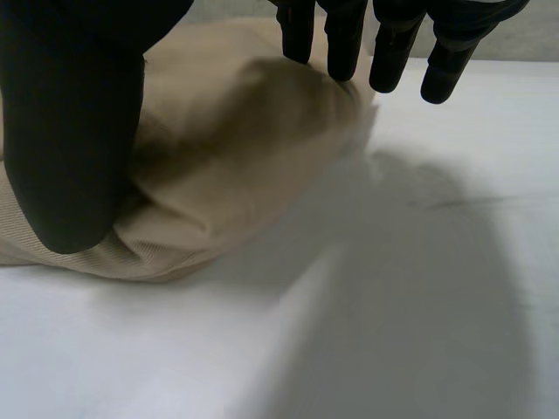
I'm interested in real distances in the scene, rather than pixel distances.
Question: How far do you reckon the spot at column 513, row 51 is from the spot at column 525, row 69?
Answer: The distance is about 96 mm.

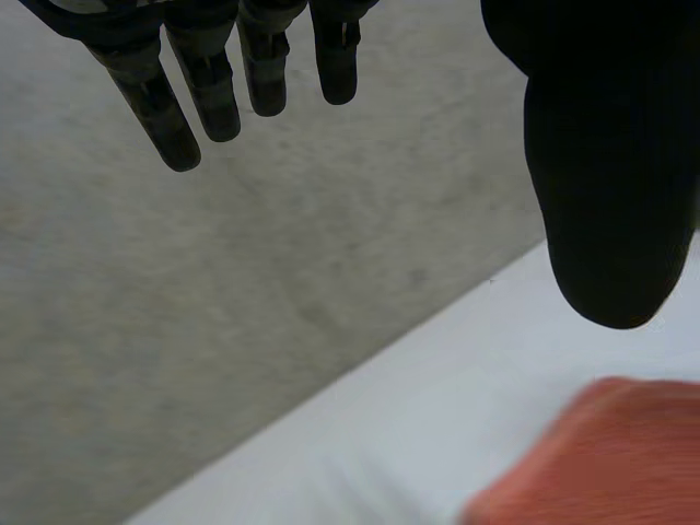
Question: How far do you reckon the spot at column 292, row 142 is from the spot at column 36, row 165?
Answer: The distance is about 332 mm.

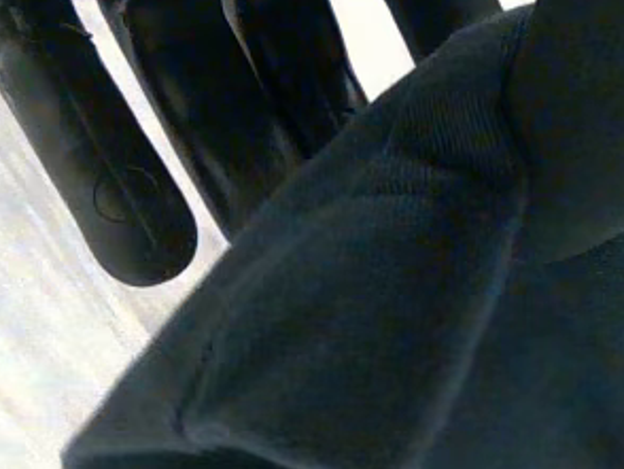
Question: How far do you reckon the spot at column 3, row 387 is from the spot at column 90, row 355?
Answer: The distance is about 68 mm.

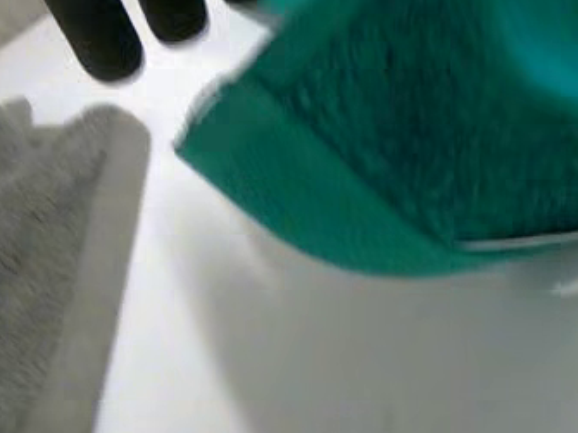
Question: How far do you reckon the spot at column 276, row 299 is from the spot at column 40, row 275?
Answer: The distance is about 97 mm.

